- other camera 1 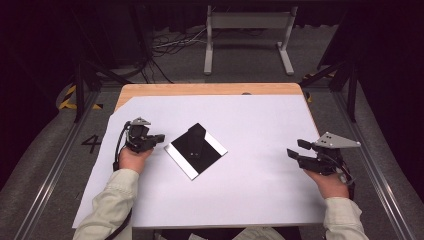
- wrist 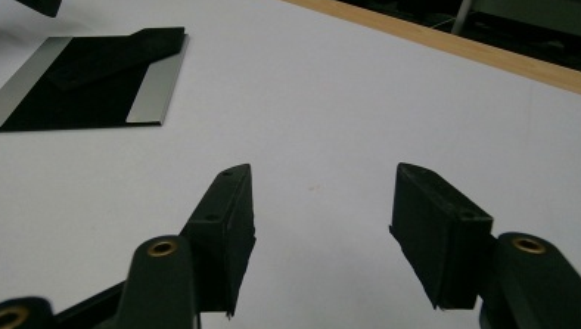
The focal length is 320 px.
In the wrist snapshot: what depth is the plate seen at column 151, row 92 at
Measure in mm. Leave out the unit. 305
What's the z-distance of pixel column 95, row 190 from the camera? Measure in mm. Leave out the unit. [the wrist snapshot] 228
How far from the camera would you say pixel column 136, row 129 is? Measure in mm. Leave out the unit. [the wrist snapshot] 272
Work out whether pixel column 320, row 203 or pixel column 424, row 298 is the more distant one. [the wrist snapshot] pixel column 320, row 203
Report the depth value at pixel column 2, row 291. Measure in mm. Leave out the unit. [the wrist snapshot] 182
